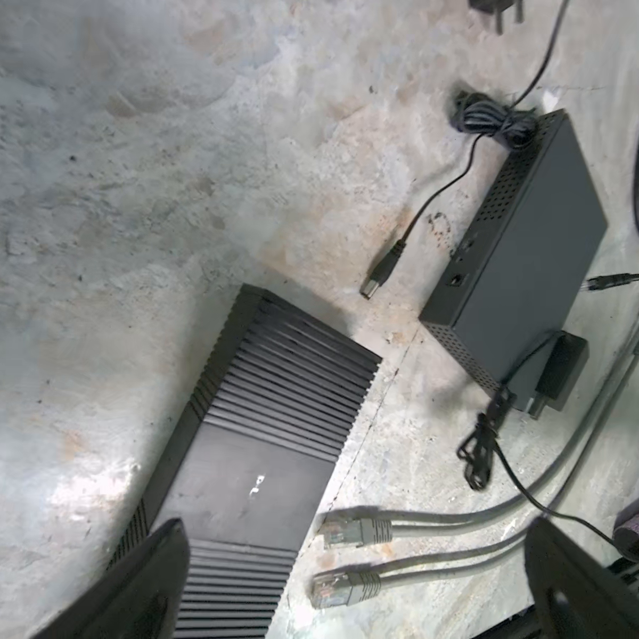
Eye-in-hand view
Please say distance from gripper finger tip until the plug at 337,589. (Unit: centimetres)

13.4 centimeters

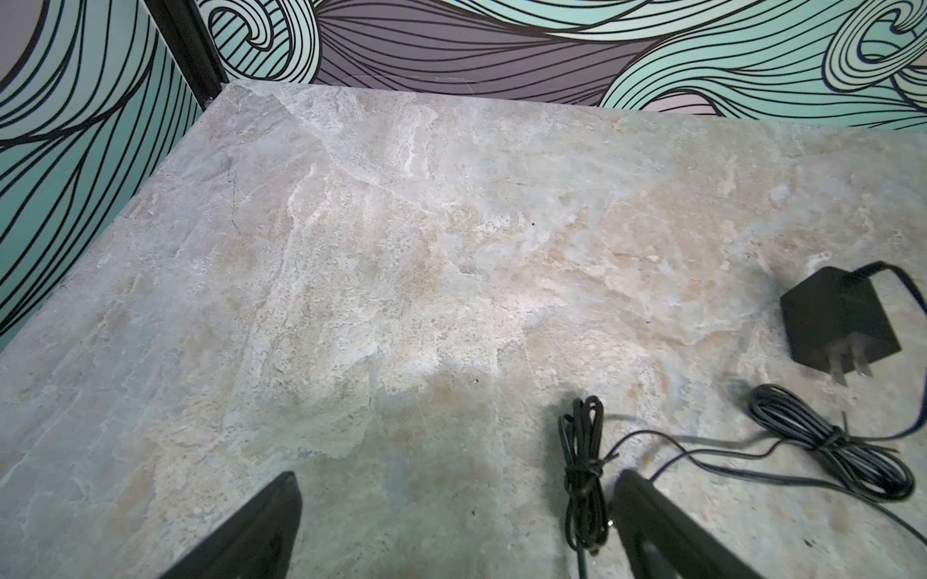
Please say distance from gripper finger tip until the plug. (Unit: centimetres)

23.1 centimeters

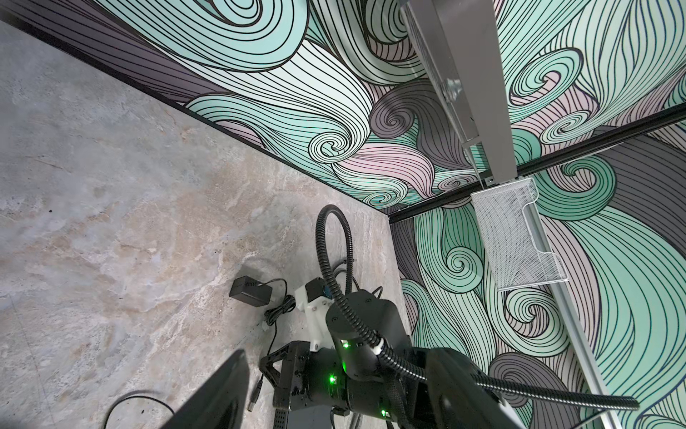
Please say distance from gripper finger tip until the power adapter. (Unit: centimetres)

29.3 centimeters

